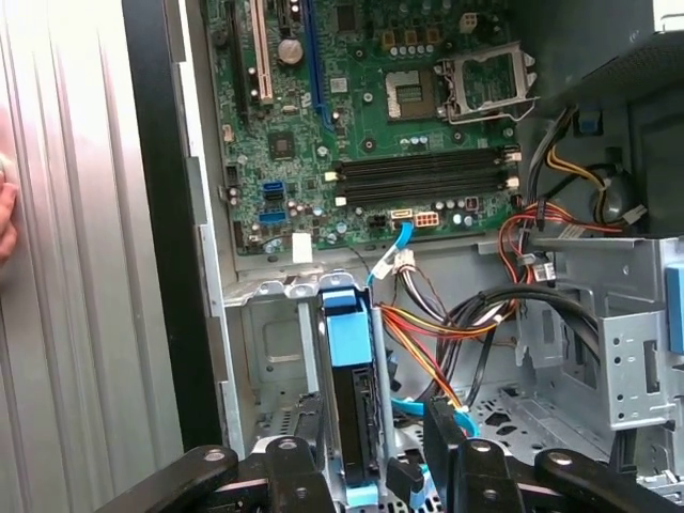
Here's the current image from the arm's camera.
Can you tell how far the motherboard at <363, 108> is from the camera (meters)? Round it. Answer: 0.35 m
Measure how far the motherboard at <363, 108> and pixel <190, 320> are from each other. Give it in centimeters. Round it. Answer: 23 cm
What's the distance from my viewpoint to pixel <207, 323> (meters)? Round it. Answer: 0.20 m
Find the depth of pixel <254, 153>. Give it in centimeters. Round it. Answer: 35 cm
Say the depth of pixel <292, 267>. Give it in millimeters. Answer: 360 mm
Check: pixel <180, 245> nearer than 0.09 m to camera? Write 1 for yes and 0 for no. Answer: 0
